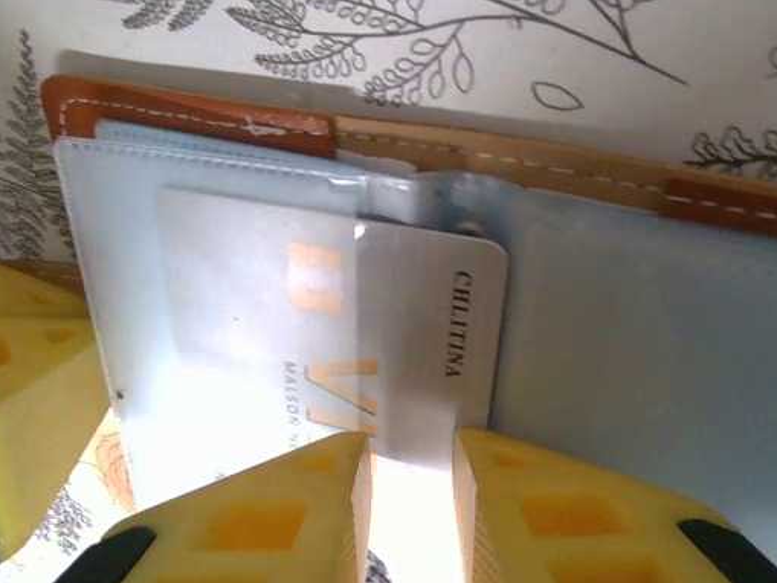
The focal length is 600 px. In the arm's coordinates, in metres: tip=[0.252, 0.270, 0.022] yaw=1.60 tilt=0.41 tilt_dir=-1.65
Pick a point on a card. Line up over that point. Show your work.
Card: at (419, 321)
Where the gripper would land: (419, 447)
Error right in the image ≈ 0.000 m
Error up in the image ≈ 0.023 m
Image right, in the arm's axes = (cos(yaw), sin(yaw)) = (cos(1.60), sin(1.60)) = (-0.029, 1.000)
Image up, in the arm's axes = (-sin(yaw), cos(yaw)) = (-1.000, -0.029)
Move = error right × image right + error up × image up = 0.000 × (-0.029, 1.000) + 0.023 × (-1.000, -0.029) = (-0.023, -0.001) m
Goal = tip + move = (0.252, 0.270) + (-0.023, -0.001) = (0.229, 0.269) m
Length of the move = √((-0.023)² + (-0.001)²) = 0.023 m
Lined up to begin with (within 0.02 m)? 0.023 ≥ 0.02, so no
